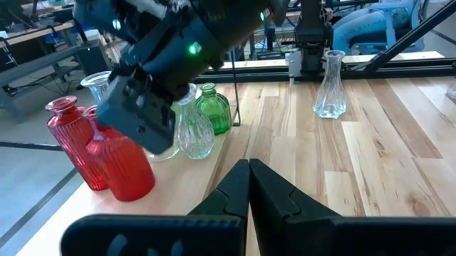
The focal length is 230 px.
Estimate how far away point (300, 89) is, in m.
0.610
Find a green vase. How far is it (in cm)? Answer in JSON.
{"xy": [212, 104], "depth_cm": 39.9}
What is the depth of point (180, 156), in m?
0.373
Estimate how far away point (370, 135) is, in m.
0.422
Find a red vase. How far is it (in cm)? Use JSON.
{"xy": [70, 128], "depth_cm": 27.5}
